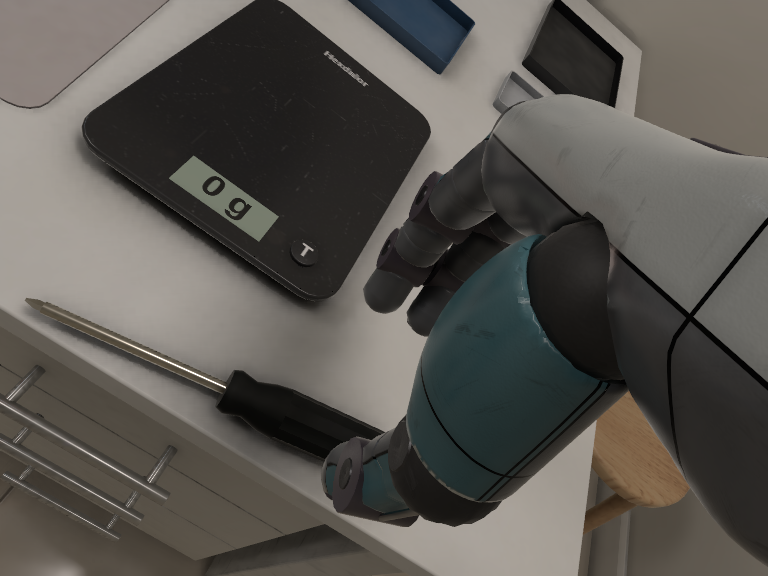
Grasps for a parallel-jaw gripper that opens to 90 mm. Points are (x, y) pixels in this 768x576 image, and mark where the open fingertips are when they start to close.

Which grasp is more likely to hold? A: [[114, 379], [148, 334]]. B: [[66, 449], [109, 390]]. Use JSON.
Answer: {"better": "A", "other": "misses"}

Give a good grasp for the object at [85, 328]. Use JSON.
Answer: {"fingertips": [[113, 379], [143, 330]]}

